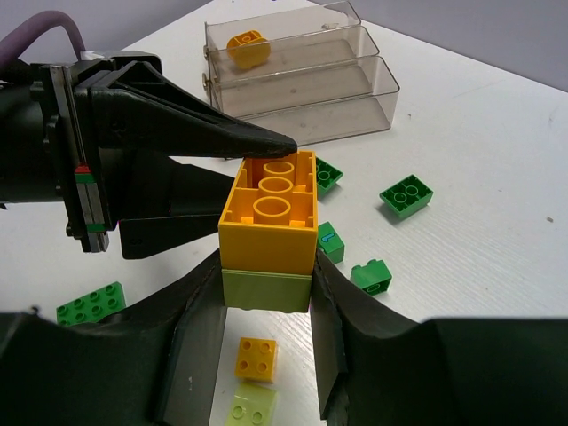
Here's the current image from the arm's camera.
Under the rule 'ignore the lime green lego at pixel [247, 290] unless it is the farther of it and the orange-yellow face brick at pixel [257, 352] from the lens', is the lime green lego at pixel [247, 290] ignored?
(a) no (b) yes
b

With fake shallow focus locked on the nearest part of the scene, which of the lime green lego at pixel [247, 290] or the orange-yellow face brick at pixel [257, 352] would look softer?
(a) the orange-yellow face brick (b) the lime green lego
a

